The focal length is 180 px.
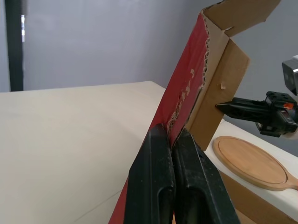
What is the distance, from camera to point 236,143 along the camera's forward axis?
0.527 metres

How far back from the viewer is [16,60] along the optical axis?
52.5cm

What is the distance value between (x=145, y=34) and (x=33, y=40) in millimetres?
430

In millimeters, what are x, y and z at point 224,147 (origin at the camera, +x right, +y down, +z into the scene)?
(196, 93, 487)

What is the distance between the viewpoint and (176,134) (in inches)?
2.77

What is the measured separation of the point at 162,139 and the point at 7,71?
2.049 feet

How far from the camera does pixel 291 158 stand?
1.921 ft

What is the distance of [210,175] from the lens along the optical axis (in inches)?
2.37

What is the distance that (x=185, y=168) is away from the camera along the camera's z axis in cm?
6.0

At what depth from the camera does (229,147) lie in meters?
0.493

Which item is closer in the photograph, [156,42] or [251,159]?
[251,159]

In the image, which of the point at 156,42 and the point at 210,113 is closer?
the point at 210,113

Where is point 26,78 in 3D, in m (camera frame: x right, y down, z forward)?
(-0.385, -0.104, 0.561)

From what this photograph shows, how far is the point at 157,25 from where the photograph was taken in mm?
805

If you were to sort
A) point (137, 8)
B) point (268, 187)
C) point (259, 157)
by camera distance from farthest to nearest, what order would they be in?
1. point (137, 8)
2. point (259, 157)
3. point (268, 187)

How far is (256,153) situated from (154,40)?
0.609 metres

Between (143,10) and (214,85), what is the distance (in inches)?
24.85
